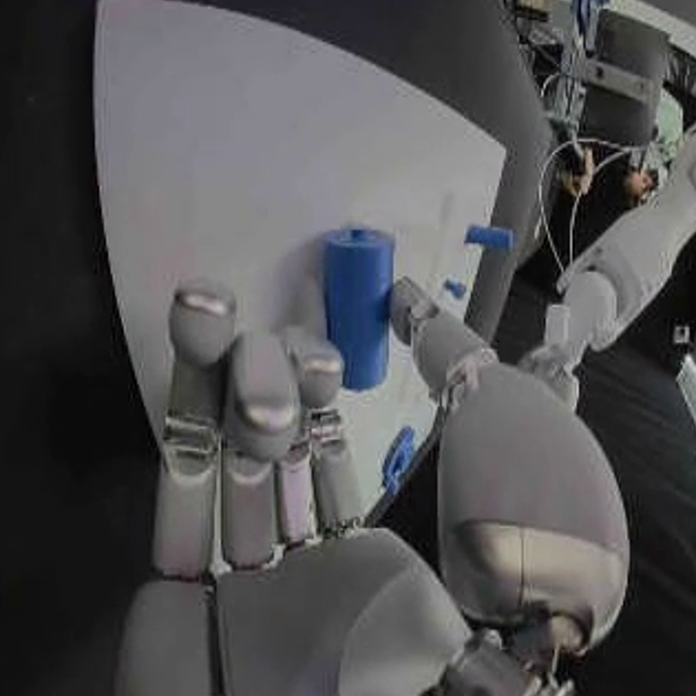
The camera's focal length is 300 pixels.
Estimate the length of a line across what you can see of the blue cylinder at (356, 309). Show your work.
Actual size ≈ 3.1 cm
Edge pixels: (325, 309), (387, 309)
Apparent size = 387 - 325 = 62 px
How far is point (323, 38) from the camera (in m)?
0.096
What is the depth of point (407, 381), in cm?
30.5
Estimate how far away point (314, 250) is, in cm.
14.1
